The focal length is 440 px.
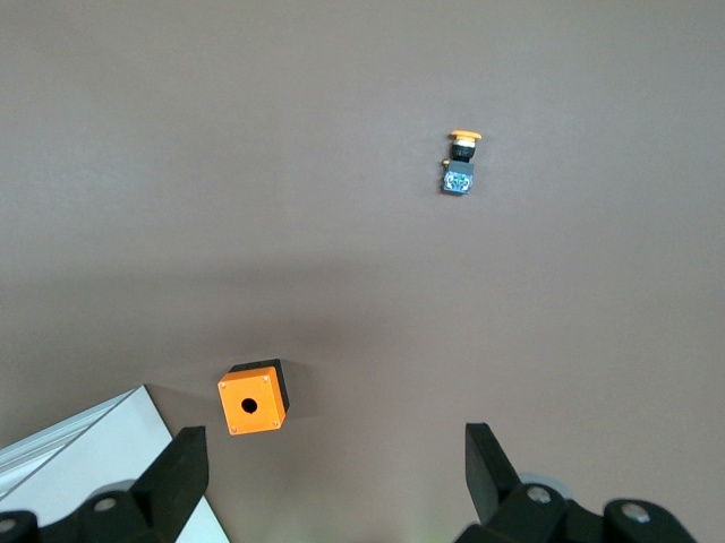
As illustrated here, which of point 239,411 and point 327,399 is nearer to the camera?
point 239,411

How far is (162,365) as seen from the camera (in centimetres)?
64.6

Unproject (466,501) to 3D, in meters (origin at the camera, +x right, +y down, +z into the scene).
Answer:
(0.154, 0.350, 0.665)

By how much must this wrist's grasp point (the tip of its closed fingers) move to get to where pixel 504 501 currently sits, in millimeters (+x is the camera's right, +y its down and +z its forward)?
(45, -3, -56)

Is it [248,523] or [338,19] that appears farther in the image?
[248,523]

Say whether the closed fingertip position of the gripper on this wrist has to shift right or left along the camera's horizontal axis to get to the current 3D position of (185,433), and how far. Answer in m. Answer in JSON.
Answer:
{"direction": "left", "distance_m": 0.050}

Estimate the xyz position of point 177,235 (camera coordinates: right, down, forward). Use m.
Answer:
(-0.263, -0.052, 0.612)

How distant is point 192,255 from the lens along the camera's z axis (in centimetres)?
61.6

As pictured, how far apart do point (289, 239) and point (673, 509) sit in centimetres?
69.7

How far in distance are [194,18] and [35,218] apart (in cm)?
35.7

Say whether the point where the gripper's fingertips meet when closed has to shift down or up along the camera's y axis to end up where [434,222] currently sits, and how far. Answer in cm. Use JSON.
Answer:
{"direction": "up", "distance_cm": 12.9}

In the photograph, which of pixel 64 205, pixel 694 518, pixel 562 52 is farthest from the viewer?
pixel 694 518

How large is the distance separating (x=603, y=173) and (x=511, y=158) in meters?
0.122

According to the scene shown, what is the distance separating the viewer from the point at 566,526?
9.7cm

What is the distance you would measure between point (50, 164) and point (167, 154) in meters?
0.167

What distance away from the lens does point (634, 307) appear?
60.1cm

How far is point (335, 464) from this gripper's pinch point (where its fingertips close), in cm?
55.1

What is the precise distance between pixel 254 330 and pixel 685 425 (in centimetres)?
63.9

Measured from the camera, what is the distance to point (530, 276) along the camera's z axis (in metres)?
0.601

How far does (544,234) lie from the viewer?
0.590m

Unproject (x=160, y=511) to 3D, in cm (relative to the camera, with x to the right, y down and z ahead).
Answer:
(-5.5, 6.4, 11.6)

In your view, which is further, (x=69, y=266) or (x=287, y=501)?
(x=287, y=501)

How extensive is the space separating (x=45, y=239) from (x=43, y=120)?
0.163m

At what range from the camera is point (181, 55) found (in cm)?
57.0

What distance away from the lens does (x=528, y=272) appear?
1.968 feet

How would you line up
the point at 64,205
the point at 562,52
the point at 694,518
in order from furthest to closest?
1. the point at 694,518
2. the point at 64,205
3. the point at 562,52

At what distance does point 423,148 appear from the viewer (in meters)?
0.578
